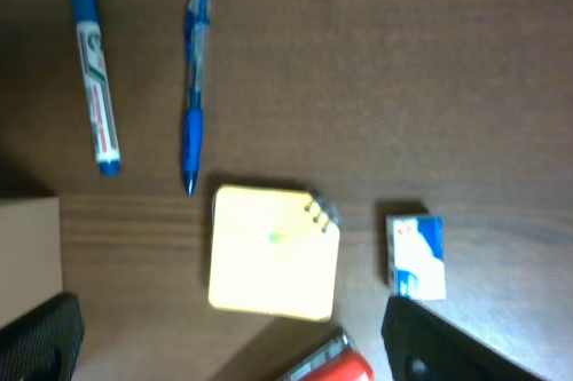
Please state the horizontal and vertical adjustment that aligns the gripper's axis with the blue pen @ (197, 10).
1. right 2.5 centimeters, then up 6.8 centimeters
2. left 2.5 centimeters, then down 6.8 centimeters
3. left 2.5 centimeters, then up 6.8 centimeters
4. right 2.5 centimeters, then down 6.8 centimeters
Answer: 3. left 2.5 centimeters, then up 6.8 centimeters
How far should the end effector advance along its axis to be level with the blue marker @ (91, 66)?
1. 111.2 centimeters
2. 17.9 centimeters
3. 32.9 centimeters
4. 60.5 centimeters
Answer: 2. 17.9 centimeters
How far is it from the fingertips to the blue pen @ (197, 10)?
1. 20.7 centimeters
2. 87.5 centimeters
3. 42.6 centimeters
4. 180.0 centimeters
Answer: 1. 20.7 centimeters
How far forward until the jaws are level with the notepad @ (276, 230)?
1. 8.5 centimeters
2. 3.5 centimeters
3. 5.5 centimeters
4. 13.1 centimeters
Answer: 4. 13.1 centimeters
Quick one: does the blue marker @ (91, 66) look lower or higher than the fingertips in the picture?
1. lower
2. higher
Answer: 2. higher
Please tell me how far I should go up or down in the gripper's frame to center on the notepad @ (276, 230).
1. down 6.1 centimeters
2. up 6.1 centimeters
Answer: 1. down 6.1 centimeters
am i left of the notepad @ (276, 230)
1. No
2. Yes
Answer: 2. Yes
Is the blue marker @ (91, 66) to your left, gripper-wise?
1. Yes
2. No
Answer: 1. Yes
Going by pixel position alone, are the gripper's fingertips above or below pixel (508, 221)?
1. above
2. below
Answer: 2. below
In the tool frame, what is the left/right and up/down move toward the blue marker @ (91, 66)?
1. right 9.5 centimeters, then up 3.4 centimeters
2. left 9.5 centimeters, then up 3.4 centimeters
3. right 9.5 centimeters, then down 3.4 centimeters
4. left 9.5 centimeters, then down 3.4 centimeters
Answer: 2. left 9.5 centimeters, then up 3.4 centimeters
